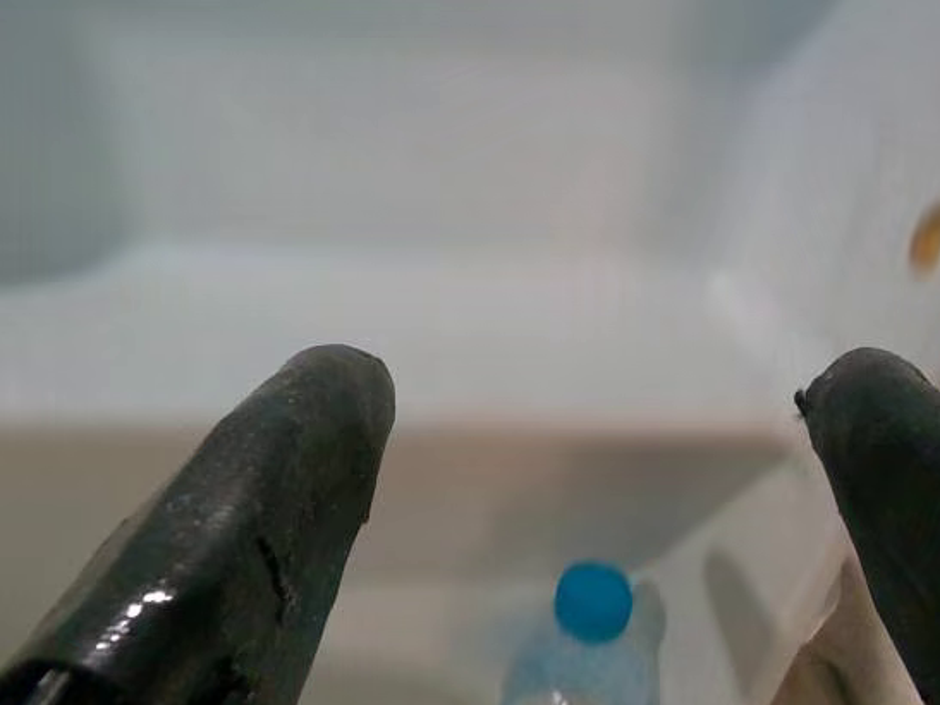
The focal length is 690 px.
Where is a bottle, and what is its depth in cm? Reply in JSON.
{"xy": [583, 683], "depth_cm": 24.0}
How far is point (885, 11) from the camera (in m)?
0.142
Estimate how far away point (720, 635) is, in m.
0.221
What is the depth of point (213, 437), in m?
0.069
